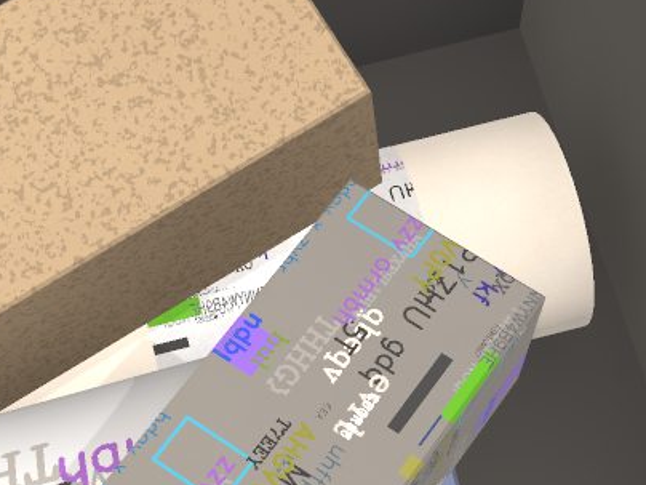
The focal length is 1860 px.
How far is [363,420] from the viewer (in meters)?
0.344

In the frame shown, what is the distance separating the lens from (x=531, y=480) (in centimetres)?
51.0

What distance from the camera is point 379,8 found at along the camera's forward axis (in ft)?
1.763

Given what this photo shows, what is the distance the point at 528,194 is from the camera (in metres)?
0.480

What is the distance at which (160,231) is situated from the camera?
378mm

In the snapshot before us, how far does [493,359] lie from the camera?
13.88 inches

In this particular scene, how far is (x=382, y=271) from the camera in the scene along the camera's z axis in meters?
0.361
